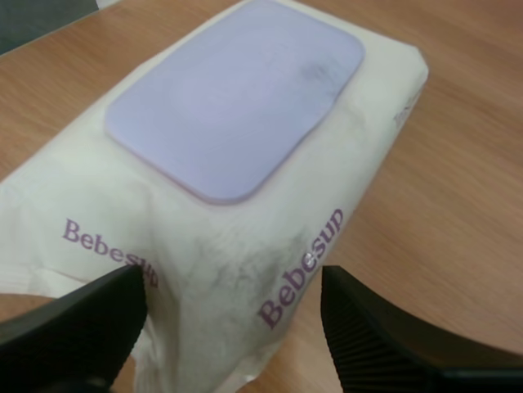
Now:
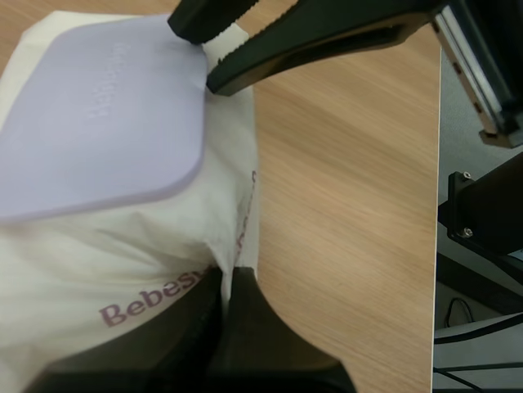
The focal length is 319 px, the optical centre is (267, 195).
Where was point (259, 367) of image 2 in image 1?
on the gripper
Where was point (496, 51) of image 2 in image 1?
out of view
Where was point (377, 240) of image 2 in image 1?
out of view
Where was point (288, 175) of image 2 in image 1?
[475, 194]
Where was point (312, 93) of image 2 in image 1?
[505, 101]
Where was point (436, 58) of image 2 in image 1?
out of view
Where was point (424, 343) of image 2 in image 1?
out of view
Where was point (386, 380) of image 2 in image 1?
out of view
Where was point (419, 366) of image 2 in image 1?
out of view
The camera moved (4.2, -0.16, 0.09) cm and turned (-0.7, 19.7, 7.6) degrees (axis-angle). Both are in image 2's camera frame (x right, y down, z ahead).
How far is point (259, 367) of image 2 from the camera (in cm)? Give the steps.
In image 1: it moves with the camera, so can't triangulate
Estimated depth ≈ 5.2 cm
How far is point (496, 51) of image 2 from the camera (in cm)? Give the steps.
In image 1: out of view, so can't triangulate
Estimated depth ≈ 9.4 cm
